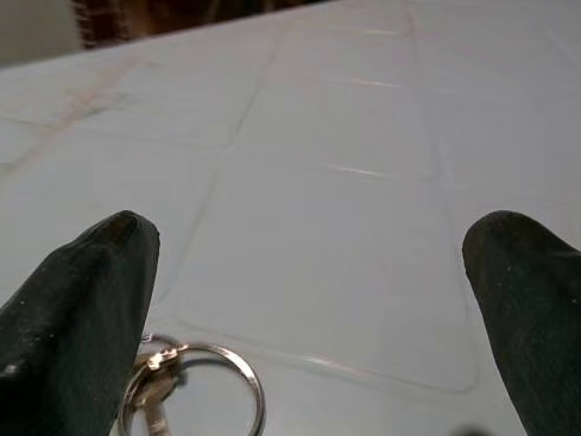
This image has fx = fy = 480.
Query: How far does the camera sit from the surface at <323, 92>? No need to be exact.
Result: 31 centimeters or so.
Query: From the camera, how far is the surface at <272, 62>? No need to be exact.
Result: Roughly 35 centimeters from the viewpoint.
Query: Order the surface at <364, 364> and the surface at <57, 327> by distance to the camera: which is closest?
Result: Pretty sure it's the surface at <57, 327>.
Query: Given the surface at <580, 381> and the surface at <118, 111>, return the one farther from the camera.
Result: That would be the surface at <118, 111>.
